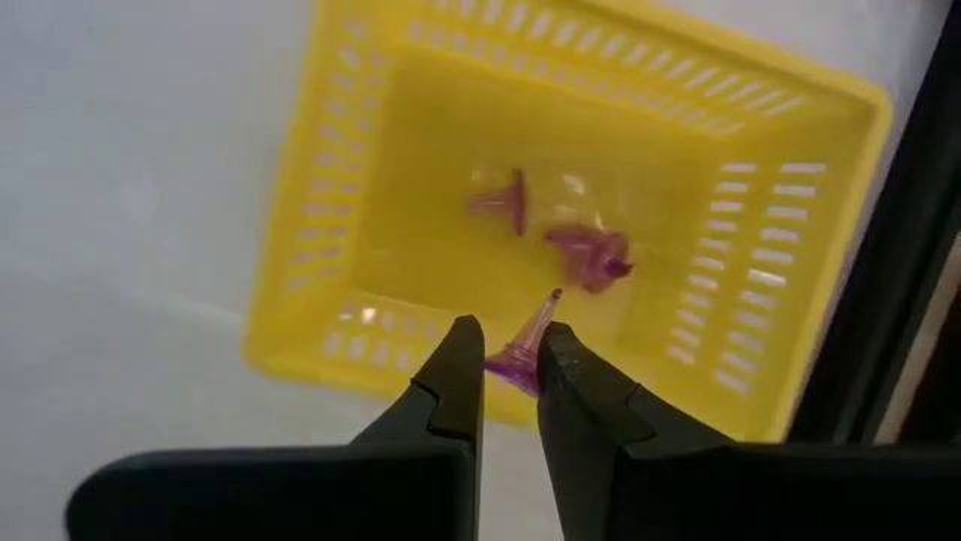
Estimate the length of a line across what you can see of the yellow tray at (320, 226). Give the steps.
Actual size ≈ 15.5 cm
Edge pixels: (283, 153), (841, 263)
Size in pixels = √((841 - 283)² + (263 - 153)²) = 569 px
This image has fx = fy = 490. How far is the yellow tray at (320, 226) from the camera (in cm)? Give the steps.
Depth = focal length · actual size / size in pixels = 490 · 15.5 / 569 = 13.3 cm
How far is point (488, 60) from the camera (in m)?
0.163
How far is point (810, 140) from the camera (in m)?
0.148
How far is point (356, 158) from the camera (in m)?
0.160
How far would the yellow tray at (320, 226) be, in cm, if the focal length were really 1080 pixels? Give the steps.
Depth = focal length · actual size / size in pixels = 1080 · 15.5 / 569 = 29.4 cm
